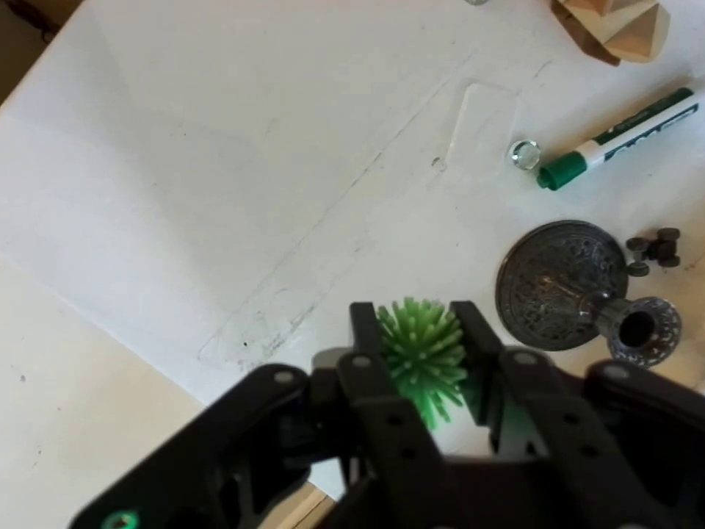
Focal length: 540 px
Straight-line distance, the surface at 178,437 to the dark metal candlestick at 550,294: 312 millimeters.
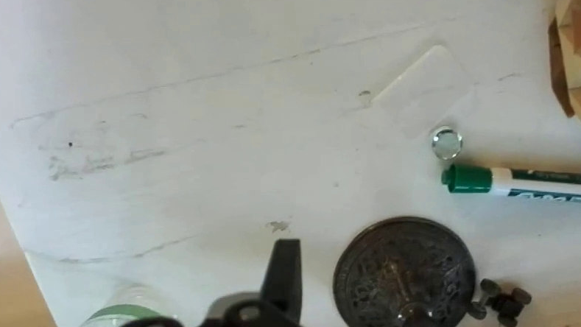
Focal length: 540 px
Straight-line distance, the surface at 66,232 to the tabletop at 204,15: 160 millimeters.
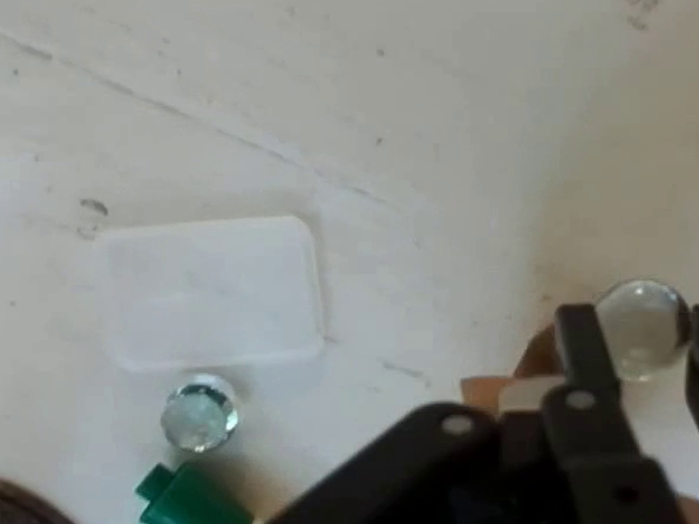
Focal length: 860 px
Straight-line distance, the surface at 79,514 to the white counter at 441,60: 154 millimeters.
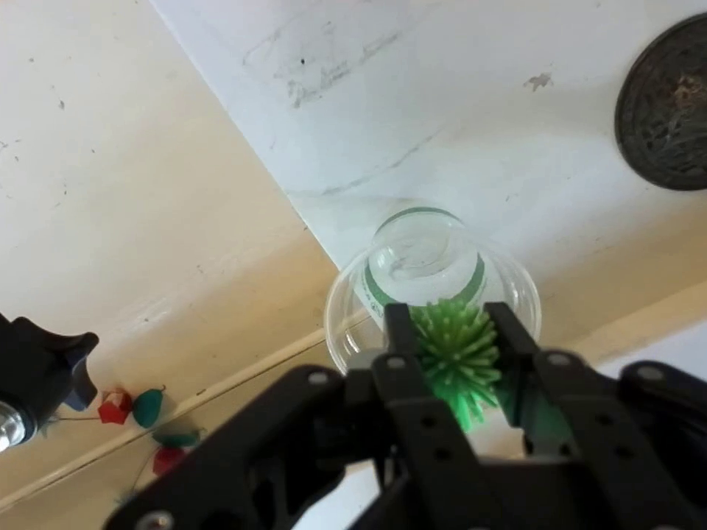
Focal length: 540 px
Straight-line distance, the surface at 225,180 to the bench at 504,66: 345 millimeters.
